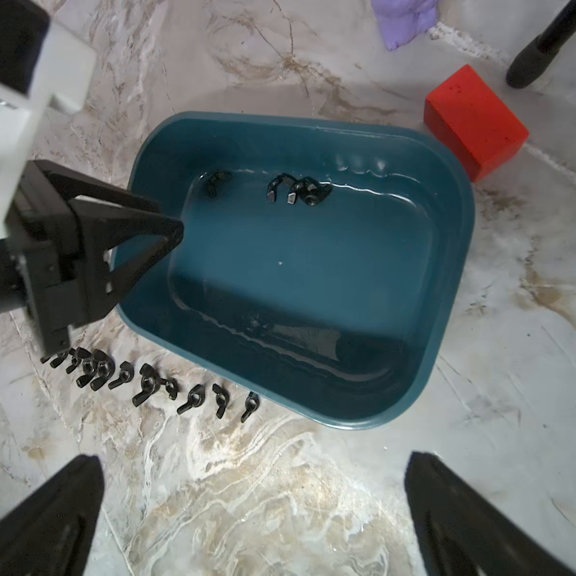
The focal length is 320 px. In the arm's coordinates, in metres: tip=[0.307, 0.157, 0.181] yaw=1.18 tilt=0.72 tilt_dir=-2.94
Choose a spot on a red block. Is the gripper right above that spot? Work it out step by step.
Red block: pixel (475, 122)
Spot straight below the gripper: (352, 385)
Gap right in the picture ≈ 0.081 m
Gap up in the picture ≈ 0.157 m
Picture right, in the arm's axes = (cos(yaw), sin(yaw)) = (cos(1.18), sin(1.18)) = (0.381, 0.925)
Picture up, in the arm's axes = (-sin(yaw), cos(yaw)) = (-0.925, 0.381)
Move = gap right × picture right + gap up × picture up = 0.081 × (0.381, 0.925) + 0.157 × (-0.925, 0.381) = (-0.114, 0.135) m
Target = tip + move = (0.307, 0.157) + (-0.114, 0.135) = (0.193, 0.292) m
Length of the move = √((-0.114)² + 0.135²) = 0.177 m
Lined up (within 0.02 m)? 0.177 ≥ 0.02, so no
